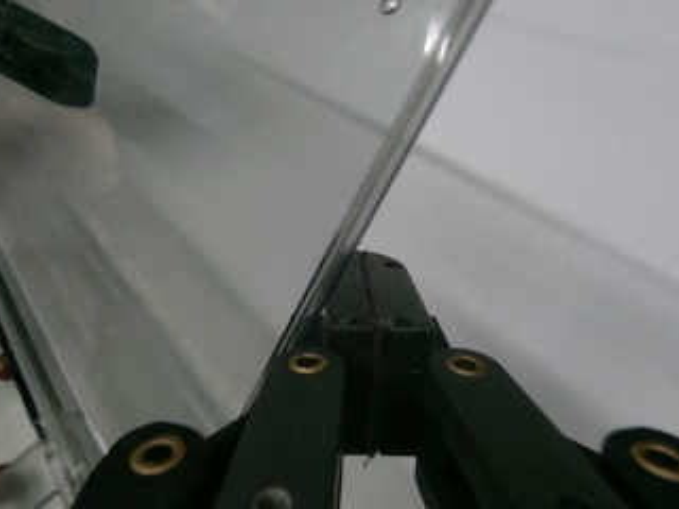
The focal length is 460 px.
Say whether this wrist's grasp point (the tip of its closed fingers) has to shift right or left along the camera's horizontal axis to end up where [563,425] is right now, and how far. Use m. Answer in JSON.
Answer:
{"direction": "right", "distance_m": 0.061}

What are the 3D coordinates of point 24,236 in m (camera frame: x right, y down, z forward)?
(-0.153, -0.009, 0.214)

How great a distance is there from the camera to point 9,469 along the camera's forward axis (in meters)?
0.147

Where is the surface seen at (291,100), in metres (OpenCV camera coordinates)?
(-0.025, -0.079, 0.235)

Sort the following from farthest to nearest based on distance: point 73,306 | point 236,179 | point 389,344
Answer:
point 236,179, point 73,306, point 389,344

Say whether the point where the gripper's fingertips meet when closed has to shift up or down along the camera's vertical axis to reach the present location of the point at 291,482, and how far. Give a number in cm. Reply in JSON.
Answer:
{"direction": "down", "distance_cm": 1.8}

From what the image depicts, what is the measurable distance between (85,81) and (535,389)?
0.199 metres

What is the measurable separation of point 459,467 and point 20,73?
0.210 meters

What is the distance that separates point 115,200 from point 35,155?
79 millimetres

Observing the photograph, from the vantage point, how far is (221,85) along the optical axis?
0.833ft

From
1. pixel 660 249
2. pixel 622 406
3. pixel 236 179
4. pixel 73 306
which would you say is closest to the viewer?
pixel 622 406

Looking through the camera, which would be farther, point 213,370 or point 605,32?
point 605,32

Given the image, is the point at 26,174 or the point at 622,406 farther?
the point at 26,174

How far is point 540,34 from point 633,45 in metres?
0.041

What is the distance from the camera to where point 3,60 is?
0.572ft

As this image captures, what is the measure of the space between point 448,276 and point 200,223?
10.7 cm

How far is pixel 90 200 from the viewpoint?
0.221 metres

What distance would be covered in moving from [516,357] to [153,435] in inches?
4.65

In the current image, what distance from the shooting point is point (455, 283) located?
0.163m

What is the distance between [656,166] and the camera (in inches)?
7.01

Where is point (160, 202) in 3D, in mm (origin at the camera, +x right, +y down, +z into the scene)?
(-84, -24, 211)

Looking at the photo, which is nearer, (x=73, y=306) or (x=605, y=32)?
(x=73, y=306)

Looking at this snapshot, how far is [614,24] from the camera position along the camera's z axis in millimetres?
230

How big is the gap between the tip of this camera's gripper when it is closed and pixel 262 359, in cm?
6.2

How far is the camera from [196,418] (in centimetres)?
14.8

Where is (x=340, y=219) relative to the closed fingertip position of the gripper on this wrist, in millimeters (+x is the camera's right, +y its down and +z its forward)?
(-2, -21, 76)

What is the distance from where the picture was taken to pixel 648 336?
14.3 cm
